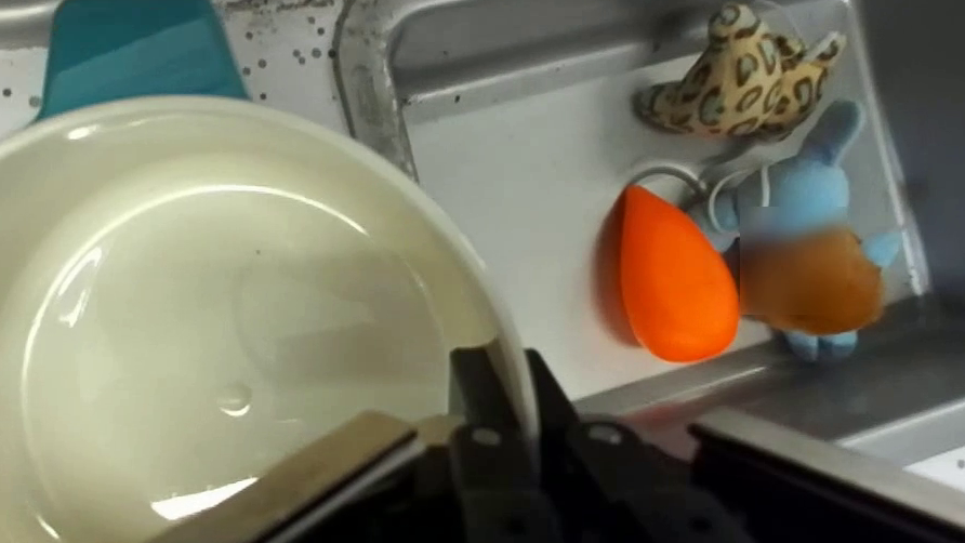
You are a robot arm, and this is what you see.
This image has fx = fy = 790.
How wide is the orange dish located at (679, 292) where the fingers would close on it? 3.9 centimetres
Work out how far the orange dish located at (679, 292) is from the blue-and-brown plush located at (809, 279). 4.7 centimetres
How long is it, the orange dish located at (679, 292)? 6.6 centimetres
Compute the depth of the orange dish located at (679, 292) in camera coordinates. 29.7 centimetres
